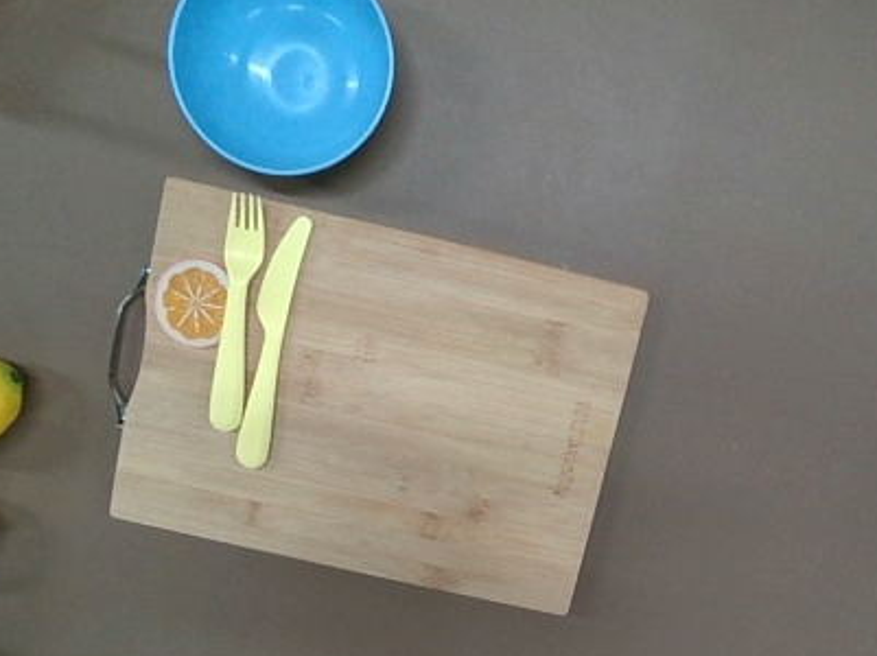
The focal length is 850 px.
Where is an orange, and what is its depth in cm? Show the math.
Position in the image: (191, 291)
Edge pixels: (191, 261), (191, 346)
Size in the image = 346 - 261 = 85 px
Real size ≈ 5.7 cm
Depth = focal length × real size / size in the image = 850 × 5.7 / 85 = 57.0 cm
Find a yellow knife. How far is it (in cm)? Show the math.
Position in the image: (278, 280)
Edge pixels: (246, 466), (292, 224)
Size in the image = √((292 - 246)² + (466 - 224)²) = 246 px
Real size ≈ 16.8 cm
Depth = focal length × real size / size in the image = 850 × 16.8 / 246 = 58.0 cm
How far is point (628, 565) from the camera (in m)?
0.619
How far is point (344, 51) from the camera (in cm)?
54.3
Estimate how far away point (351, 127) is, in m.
0.542
